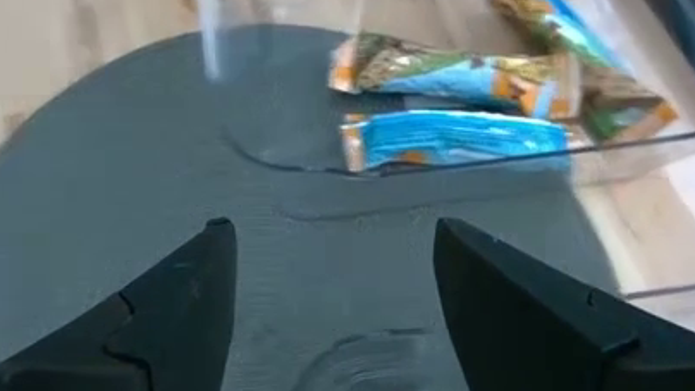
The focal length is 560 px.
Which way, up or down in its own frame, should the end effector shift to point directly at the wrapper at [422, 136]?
down
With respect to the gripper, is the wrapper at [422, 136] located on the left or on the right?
right
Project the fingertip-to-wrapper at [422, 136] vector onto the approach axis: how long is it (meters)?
0.179 meters
